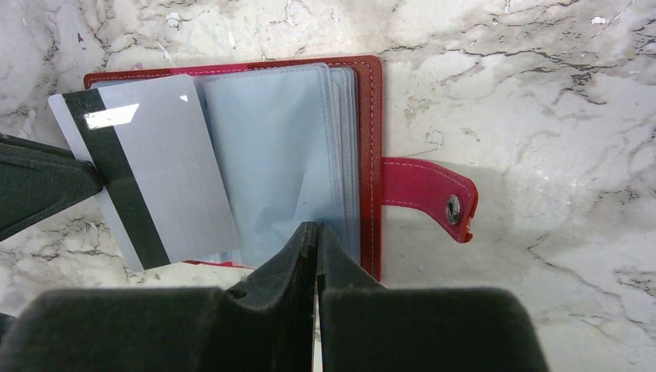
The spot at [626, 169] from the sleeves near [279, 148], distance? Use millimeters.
About 129 mm apart.
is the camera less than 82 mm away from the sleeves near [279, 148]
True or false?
False.
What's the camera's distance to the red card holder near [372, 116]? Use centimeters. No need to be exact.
I'd say 14 cm.
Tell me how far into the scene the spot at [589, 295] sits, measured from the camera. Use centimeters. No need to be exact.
13 cm, roughly.
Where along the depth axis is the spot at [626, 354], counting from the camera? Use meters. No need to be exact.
0.14 m from the camera.
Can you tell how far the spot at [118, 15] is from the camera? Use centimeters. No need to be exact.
Roughly 16 cm.
